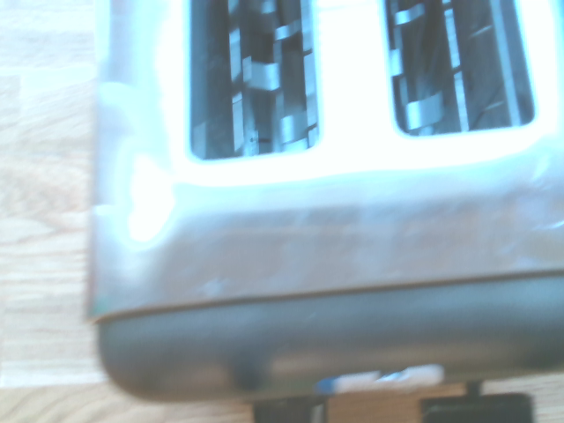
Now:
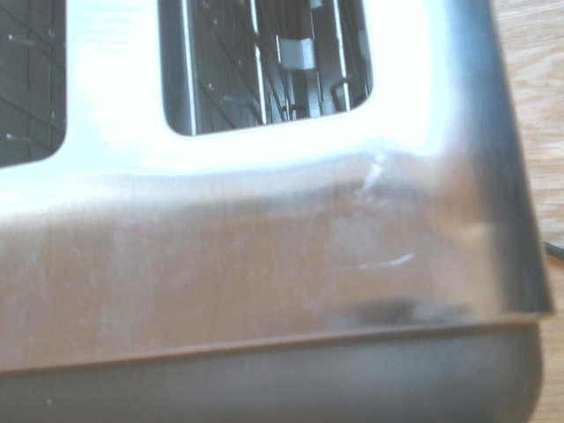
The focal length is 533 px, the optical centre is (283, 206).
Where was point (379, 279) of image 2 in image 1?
[547, 235]
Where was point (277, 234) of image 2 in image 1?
[477, 206]
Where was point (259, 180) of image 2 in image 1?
[463, 170]
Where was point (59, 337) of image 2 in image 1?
[323, 271]
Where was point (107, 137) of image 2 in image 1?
[350, 139]
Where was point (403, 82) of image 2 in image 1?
[555, 111]
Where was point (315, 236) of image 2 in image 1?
[504, 207]
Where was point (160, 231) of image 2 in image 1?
[394, 202]
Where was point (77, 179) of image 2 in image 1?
[329, 166]
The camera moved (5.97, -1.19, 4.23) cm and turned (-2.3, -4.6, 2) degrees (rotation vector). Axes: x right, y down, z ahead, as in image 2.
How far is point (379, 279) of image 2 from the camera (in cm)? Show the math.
Match in image 1: (547, 235)
Lens distortion: small
Without the rotation = (547, 235) rotated by (2.3, 4.6, -2) degrees = (603, 204)
Disparity in x = 603 - 379 = 224 px
Pixels from centre = 603 - 283 = 320 px
Depth = (focal length * move right - pixels from centre * move ahead) / disparity = (533 * 5.97 - 320 * 4.23) / 224 = (3182.01 - 1353.6) / 224 = 1828.41 / 224 = 8.2 cm
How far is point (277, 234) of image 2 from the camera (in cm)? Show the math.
Match in image 1: (477, 206)
Lens distortion: small
Without the rotation = (477, 206) rotated by (2.3, 4.6, -2) degrees = (527, 176)
Disparity in x = 527 - 277 = 250 px
Pixels from centre = 527 - 283 = 244 px
Depth = (focal length * move right - pixels from centre * move ahead) / disparity = (533 * 5.97 - 244 * 4.23) / 250 = (3182.01 - 1032.12) / 250 = 2149.89 / 250 = 8.6 cm
